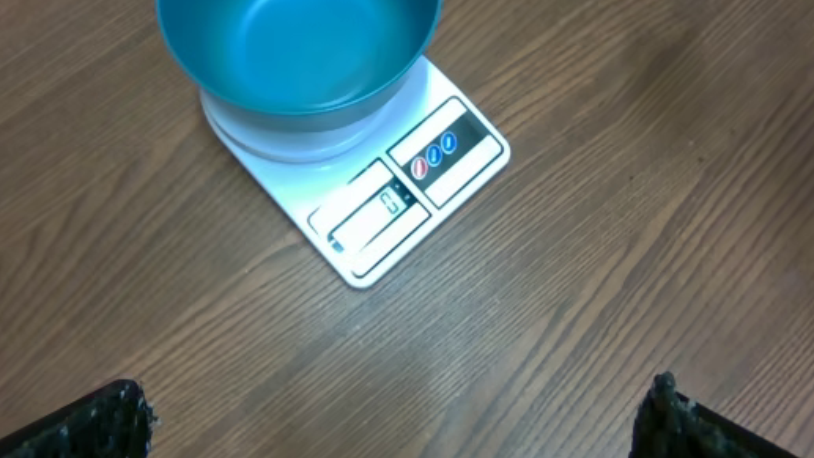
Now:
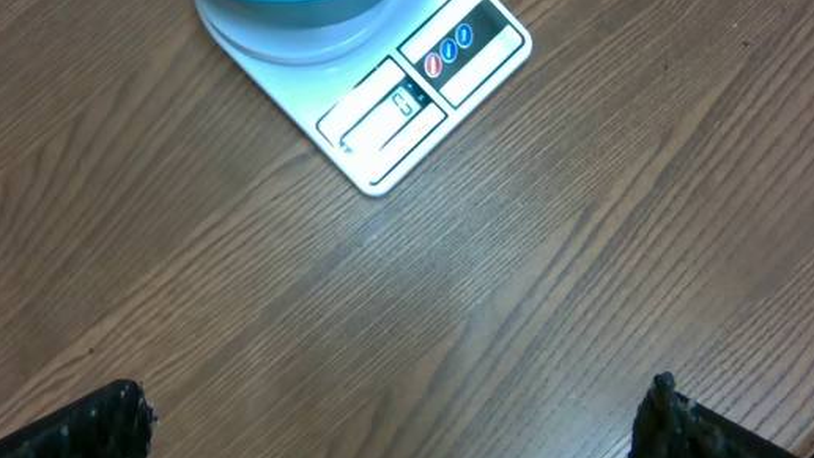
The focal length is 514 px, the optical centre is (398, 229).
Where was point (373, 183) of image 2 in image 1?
[359, 276]
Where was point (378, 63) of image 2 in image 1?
[368, 164]
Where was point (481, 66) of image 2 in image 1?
[463, 171]
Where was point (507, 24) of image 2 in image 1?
[488, 134]
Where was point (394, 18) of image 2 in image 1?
[384, 124]
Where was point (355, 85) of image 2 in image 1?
[347, 182]
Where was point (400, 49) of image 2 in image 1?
[389, 152]
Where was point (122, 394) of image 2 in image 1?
on the gripper
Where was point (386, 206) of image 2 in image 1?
[370, 298]
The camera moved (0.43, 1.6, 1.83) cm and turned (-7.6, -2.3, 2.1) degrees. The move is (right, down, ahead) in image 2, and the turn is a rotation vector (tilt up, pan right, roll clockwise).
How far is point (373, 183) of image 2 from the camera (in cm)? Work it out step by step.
Same point in image 1: (359, 276)
Lens distortion: small
Without the rotation = (359, 276) rotated by (7.6, 2.3, -2.1) degrees = (380, 209)
Parallax in y = 209 - 183 = 26 px
Pixels from centre = 209 - 229 = -20 px
Depth = (focal length * move down - pixels from centre * move ahead) / parallax = (514 * 1.6 - (-20) * 1.83) / 26 = (822.4 - (-36.6)) / 26 = 859 / 26 = 33.0 cm
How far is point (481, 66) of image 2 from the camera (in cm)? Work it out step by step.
Same point in image 1: (463, 171)
Lens distortion: small
Without the rotation = (463, 171) rotated by (7.6, 2.3, -2.1) degrees = (482, 97)
Parallax in y = 97 - 66 = 31 px
Pixels from centre = 97 - 229 = -132 px
Depth = (focal length * move down - pixels from centre * move ahead) / parallax = (514 * 1.6 - (-132) * 1.83) / 31 = (822.4 - (-241.56)) / 31 = 1063.96 / 31 = 34.3 cm
